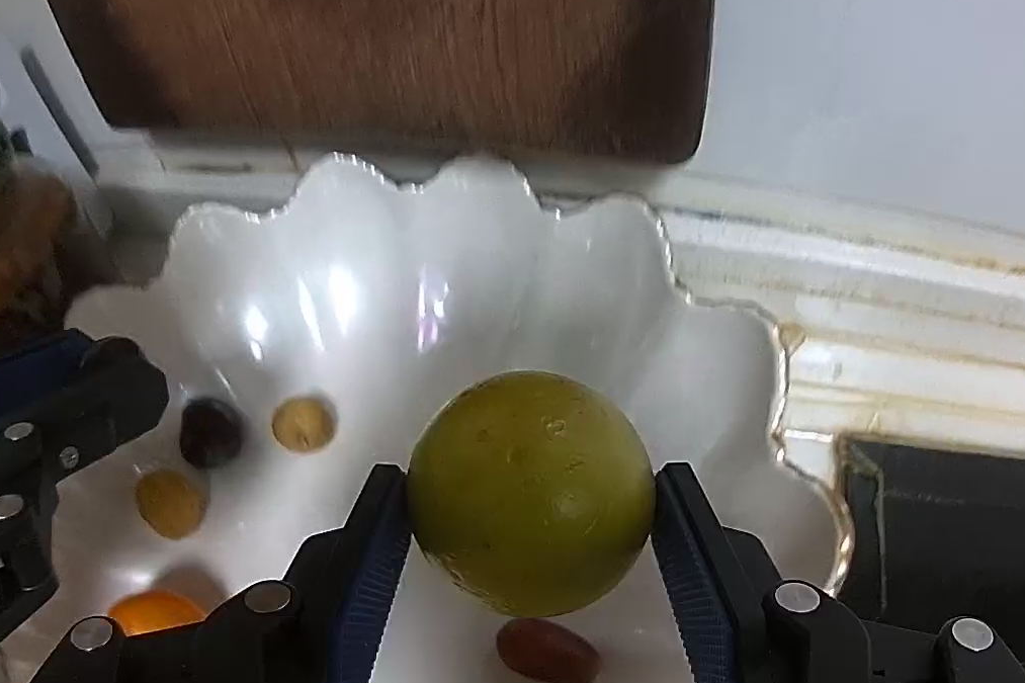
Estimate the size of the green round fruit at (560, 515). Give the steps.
Real span: about 4.5 cm
Endpoints: (440, 410), (626, 574)
Span in the image = sqrt((626 - 440)^2 + (574 - 410)^2) = 248 px
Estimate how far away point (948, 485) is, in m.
0.192
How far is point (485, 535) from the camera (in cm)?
9.9
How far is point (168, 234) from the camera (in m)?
0.324
